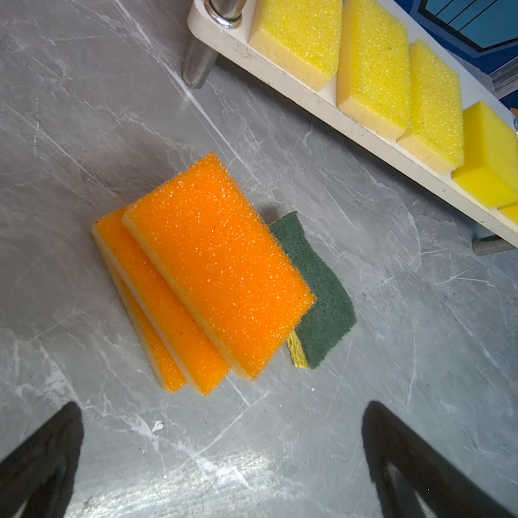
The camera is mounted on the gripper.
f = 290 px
Input: In the camera image, with column numbers increasing leftward, does the green-topped sponge at column 327, row 322 have a smaller or larger column number than the gripper?
Output: smaller
Input: Which horizontal direction in the camera image points from the yellow sponge at column 296, row 27 toward the orange-topped sponge at column 201, row 232: right or left?
Output: left
Input: A robot ignoring depth compares the image sizes of the green-topped sponge at column 327, row 322 and the orange-topped sponge at column 201, row 232. Would it overestimate or underestimate the true size of the green-topped sponge at column 327, row 322 relative to the orange-topped sponge at column 201, row 232?
Output: underestimate
Input: If the orange-topped sponge at column 201, row 232 and the green-topped sponge at column 327, row 322 swapped places, would the orange-topped sponge at column 201, row 232 end up farther from the camera than it is now?
Output: yes
Input: After rotating the photo 90 degrees counterclockwise, is the orange-topped sponge at column 201, row 232 lower or higher than the yellow sponge at column 296, row 27?
Output: lower
